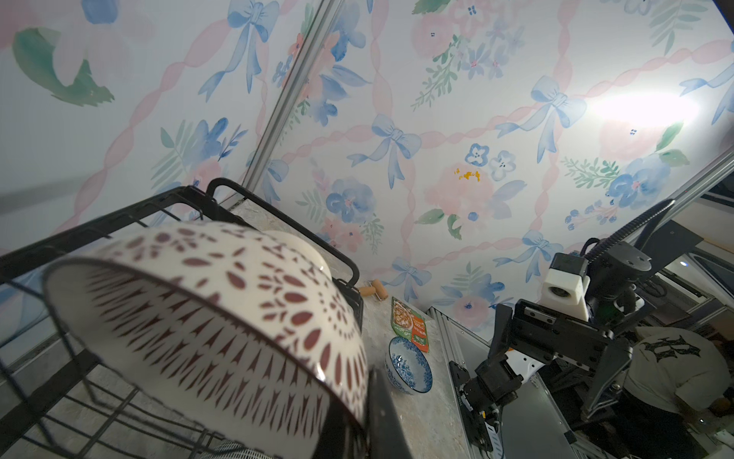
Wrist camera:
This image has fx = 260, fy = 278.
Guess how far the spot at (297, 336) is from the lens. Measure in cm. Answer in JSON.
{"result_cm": 6.4}
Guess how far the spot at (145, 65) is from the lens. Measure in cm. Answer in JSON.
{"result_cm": 27.5}
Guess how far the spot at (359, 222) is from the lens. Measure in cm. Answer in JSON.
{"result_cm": 82.0}
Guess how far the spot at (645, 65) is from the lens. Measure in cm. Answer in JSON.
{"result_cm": 60.5}
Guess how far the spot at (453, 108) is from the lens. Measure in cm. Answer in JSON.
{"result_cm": 67.0}
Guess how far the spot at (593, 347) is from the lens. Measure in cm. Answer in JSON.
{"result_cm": 30.2}
